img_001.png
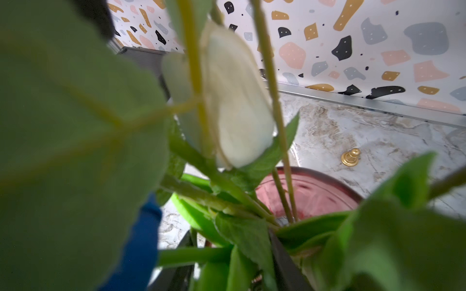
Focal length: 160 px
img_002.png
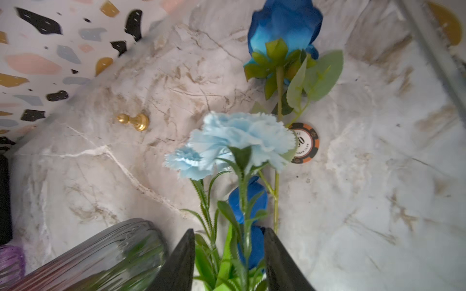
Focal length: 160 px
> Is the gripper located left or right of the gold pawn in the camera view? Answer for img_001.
left
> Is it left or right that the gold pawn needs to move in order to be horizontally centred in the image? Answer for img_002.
right
